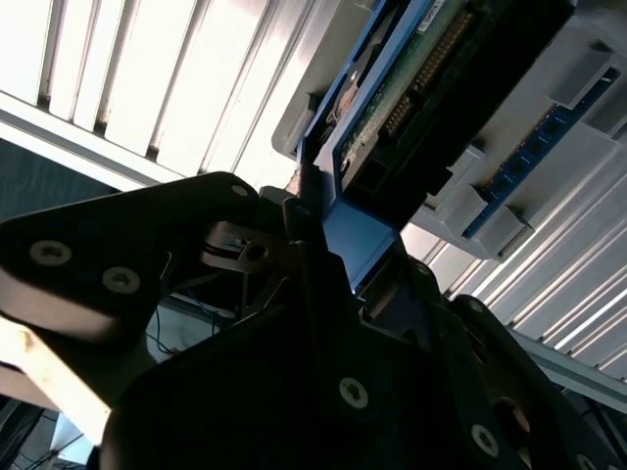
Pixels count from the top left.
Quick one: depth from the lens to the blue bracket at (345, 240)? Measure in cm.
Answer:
12.6 centimeters
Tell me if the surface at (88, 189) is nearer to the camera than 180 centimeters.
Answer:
yes
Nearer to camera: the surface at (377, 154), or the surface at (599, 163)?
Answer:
the surface at (377, 154)
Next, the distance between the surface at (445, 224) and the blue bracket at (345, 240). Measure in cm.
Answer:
19.6 centimeters
